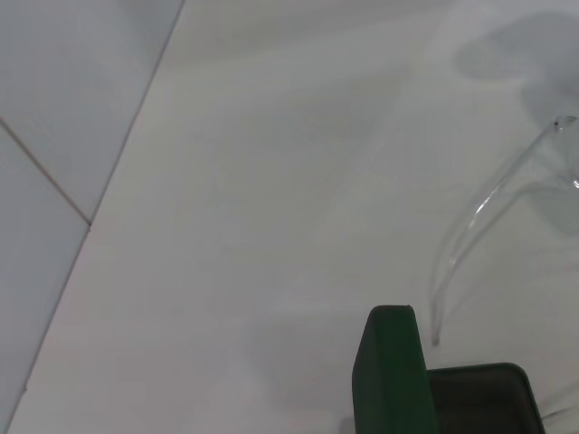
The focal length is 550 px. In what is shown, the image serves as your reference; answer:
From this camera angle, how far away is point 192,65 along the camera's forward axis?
0.576m

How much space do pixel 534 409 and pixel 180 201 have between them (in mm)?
292

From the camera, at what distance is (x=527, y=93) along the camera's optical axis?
1.329 feet

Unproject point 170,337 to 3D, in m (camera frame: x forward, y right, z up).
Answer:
(0.365, -0.074, -0.078)

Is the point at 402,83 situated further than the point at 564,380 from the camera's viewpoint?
Yes

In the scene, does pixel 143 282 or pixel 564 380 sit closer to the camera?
pixel 564 380

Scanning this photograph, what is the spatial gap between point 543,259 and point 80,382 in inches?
11.68

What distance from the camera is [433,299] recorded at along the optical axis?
1.062ft

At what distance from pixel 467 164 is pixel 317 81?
0.564 ft

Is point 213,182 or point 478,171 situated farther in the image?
point 213,182

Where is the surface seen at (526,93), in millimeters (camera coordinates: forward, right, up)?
(406, 177, 92)

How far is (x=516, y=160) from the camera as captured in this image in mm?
370

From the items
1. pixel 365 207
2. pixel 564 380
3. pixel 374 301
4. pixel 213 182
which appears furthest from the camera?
pixel 213 182

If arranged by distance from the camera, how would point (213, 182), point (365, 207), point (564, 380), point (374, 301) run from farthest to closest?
point (213, 182) → point (365, 207) → point (374, 301) → point (564, 380)

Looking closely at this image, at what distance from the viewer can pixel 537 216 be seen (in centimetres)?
33.7

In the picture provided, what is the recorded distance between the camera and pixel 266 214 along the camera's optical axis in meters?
0.409

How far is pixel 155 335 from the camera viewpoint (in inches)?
14.56

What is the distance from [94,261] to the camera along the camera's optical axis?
43.0 centimetres

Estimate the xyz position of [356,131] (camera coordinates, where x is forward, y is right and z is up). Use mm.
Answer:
(437, 58, 70)

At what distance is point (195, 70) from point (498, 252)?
1.199 feet

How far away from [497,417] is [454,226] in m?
0.122

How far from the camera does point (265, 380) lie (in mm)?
324

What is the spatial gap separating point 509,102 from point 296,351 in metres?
0.240
